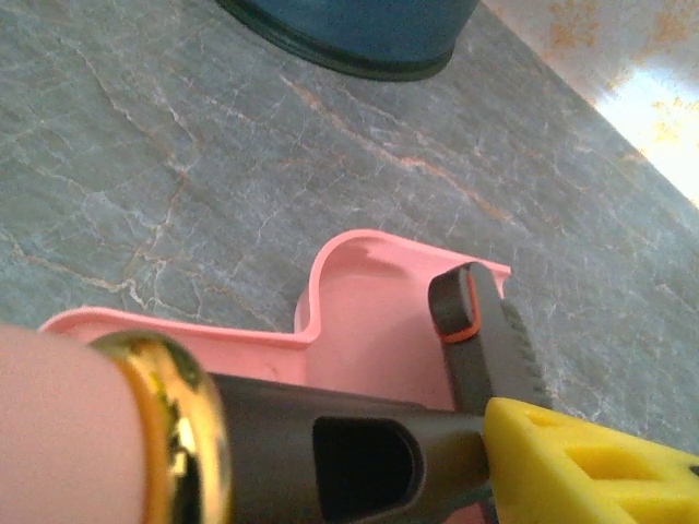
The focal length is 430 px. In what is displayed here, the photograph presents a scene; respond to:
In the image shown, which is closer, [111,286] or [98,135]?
[111,286]

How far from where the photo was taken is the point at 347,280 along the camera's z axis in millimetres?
207

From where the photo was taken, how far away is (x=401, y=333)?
20.5 centimetres

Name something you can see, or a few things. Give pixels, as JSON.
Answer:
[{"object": "handle", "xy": [360, 448]}]

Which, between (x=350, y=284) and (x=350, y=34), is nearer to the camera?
(x=350, y=284)

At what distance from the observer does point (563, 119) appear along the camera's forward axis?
39.5 cm

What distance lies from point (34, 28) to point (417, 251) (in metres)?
0.23

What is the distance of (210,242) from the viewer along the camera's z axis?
19.4 centimetres

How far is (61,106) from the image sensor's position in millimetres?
199

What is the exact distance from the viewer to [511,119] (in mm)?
358

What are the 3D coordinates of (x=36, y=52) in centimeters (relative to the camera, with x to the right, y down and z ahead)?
(-15.6, -10.1, 20.9)

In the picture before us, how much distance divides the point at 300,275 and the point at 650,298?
0.26m

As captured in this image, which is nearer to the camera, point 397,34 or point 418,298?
point 418,298

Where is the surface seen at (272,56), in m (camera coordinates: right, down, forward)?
(-0.053, -0.132, 0.278)

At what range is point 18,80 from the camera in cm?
19.7

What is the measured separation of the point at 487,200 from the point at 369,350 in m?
0.15

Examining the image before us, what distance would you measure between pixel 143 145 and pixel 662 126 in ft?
1.50

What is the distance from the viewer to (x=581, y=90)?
1.457 feet
